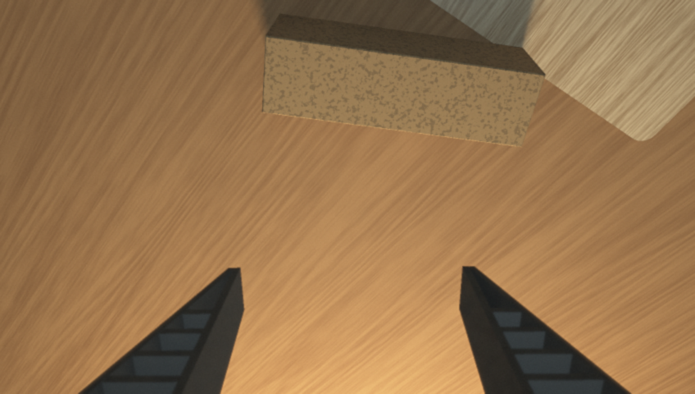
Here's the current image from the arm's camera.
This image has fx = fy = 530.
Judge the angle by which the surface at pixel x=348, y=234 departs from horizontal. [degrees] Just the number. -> 0
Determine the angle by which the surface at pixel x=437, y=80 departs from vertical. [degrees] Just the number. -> 90
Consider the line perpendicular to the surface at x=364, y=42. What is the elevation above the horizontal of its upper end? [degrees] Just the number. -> 0
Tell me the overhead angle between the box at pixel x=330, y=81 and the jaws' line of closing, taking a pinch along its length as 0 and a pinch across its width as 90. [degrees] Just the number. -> 8
